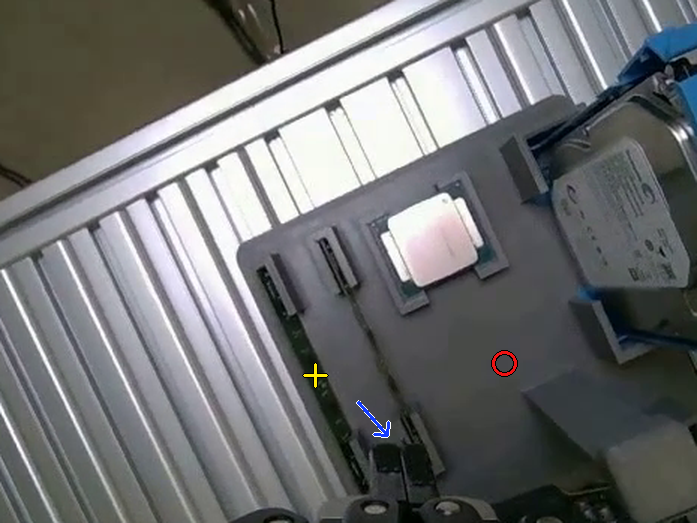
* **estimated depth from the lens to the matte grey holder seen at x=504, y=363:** 32.8 centimeters
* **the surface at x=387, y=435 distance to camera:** 33.1 centimeters
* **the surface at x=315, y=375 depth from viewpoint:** 32.1 centimeters
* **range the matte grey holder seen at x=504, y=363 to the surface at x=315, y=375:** 10.6 centimeters
